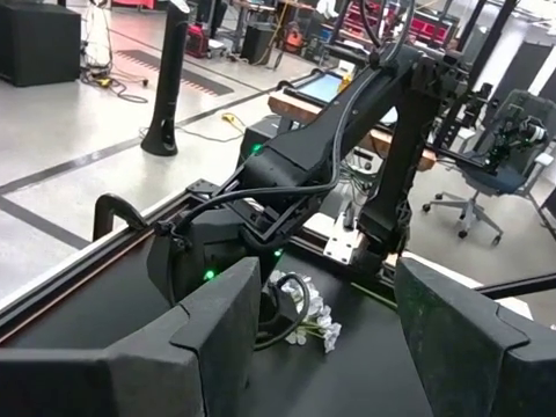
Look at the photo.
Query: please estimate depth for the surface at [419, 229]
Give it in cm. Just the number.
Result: 278.4
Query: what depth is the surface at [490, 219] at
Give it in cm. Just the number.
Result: 303.1
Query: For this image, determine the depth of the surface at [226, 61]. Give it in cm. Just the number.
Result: 551.1
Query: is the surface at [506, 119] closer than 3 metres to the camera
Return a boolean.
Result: true
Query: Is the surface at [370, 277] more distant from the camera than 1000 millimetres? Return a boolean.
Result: false
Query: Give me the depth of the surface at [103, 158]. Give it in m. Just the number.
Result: 2.460
